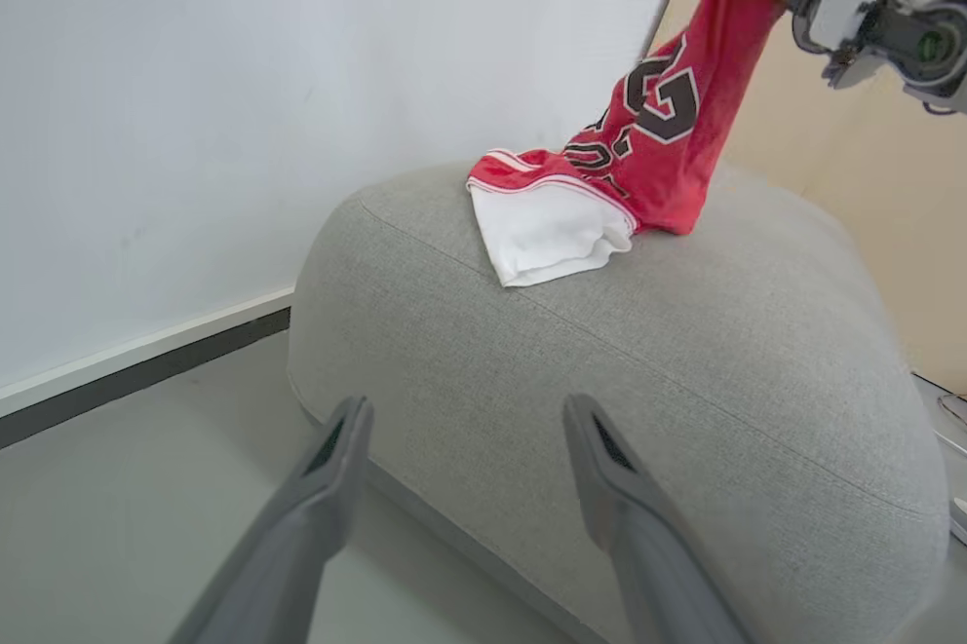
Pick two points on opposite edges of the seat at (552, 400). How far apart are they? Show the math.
True size ≈ 54.9 cm
Edges: (287, 371), (937, 444)
Size in pixels = √((937 - 287)² + (444 - 371)²) = 654 px
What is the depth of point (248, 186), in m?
0.571
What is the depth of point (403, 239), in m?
0.385
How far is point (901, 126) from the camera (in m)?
1.086
